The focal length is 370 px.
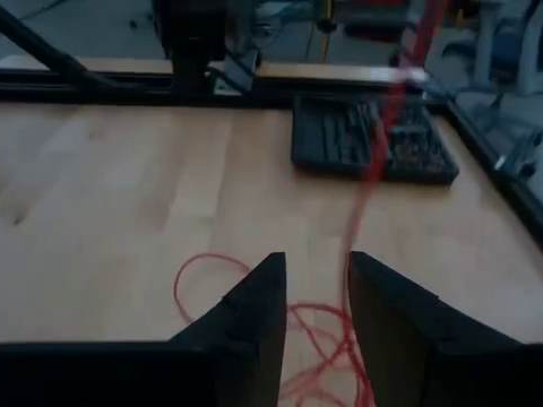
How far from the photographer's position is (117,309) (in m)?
0.270

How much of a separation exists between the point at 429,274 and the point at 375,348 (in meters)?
0.245

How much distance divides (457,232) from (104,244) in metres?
0.320

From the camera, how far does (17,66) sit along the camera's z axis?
59.4 cm

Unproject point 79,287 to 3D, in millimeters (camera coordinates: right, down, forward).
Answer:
(-147, 65, 284)

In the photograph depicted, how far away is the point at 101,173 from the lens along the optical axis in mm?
397

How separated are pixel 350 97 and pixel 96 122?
0.344 m

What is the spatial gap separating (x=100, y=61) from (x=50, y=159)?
11.38 inches

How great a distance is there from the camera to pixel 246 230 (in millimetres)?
336

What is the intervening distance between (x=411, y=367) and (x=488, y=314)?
25.6 cm

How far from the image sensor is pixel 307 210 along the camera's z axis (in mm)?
358

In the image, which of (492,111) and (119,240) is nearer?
(119,240)

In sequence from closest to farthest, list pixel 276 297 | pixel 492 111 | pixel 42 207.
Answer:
pixel 276 297
pixel 42 207
pixel 492 111

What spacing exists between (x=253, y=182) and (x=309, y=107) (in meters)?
0.165

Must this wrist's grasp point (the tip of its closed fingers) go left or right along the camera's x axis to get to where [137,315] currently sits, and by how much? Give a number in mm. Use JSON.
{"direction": "left", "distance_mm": 111}

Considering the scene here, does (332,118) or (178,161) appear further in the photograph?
(332,118)

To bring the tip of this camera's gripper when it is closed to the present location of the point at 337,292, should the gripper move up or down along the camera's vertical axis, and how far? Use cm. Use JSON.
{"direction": "down", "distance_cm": 5.1}

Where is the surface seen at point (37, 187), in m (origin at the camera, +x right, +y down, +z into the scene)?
(-0.236, -0.017, 0.376)

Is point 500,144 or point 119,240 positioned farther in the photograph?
point 500,144

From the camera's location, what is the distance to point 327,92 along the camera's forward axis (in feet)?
1.769

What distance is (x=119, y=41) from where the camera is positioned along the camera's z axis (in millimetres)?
3015

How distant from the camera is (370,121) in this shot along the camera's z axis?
1.492 feet

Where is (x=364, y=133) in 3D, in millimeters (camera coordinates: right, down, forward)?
(113, -84, 440)

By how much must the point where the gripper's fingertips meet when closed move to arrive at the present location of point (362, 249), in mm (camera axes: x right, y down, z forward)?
(66, 21, 212)

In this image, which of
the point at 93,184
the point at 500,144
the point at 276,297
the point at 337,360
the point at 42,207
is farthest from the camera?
the point at 500,144

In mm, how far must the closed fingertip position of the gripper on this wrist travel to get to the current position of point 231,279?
194

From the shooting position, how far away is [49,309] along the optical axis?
0.884 feet
